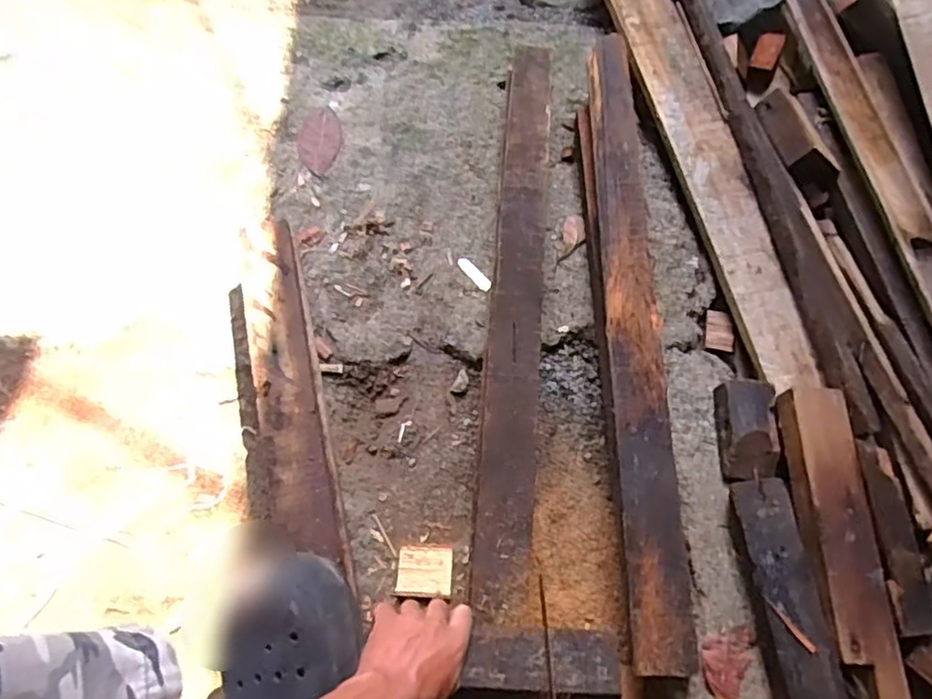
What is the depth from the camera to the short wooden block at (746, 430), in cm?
75.2
